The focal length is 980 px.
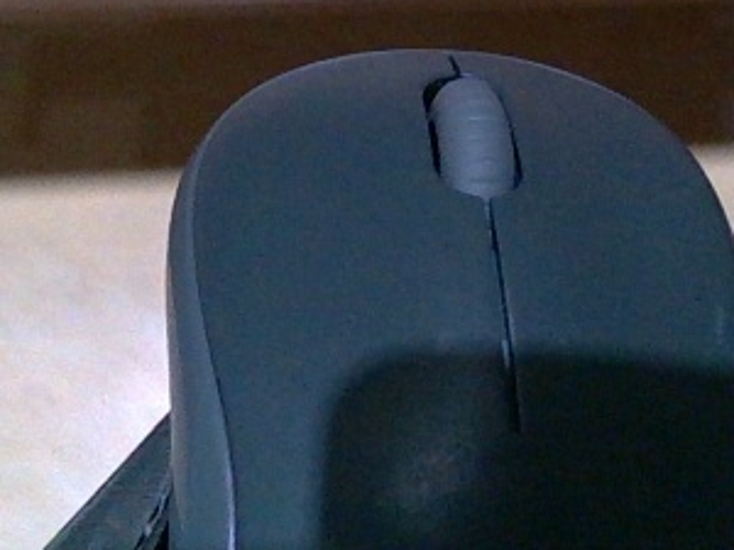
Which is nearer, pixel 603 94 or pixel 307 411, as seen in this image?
pixel 307 411

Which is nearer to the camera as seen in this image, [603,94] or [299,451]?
[299,451]

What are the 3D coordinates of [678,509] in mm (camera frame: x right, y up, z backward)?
(24, -18, -77)

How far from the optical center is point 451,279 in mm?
82

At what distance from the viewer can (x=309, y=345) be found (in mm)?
80

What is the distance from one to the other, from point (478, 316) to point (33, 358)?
0.429ft

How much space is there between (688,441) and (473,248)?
0.024 meters

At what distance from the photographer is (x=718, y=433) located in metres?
0.080

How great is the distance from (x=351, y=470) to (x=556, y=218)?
1.15 inches

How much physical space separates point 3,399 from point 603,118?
0.134 metres

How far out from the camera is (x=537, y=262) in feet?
0.274

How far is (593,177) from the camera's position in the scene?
91mm

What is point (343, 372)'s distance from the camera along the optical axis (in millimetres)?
78

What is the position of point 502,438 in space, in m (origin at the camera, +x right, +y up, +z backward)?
(0.011, -0.013, -0.076)

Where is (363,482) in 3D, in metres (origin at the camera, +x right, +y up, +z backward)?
(0.000, -0.016, -0.075)

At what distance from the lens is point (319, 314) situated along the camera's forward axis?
0.081 m

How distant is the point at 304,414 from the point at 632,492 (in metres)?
0.026

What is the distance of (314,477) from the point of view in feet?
0.246

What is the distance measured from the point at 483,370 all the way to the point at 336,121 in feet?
0.095

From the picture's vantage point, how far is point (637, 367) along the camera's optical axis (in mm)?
81
